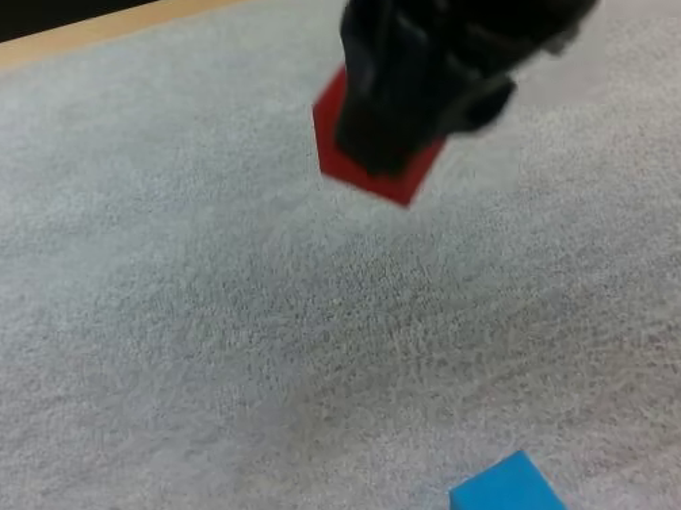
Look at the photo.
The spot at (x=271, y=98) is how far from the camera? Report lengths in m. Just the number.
0.540

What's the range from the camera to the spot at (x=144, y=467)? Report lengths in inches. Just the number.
15.8

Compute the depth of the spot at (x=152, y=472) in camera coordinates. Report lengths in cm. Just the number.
40.0

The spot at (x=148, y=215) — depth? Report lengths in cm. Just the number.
49.3

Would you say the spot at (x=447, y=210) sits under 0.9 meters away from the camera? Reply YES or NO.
YES

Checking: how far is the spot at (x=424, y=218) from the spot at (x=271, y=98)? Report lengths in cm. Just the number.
14.2

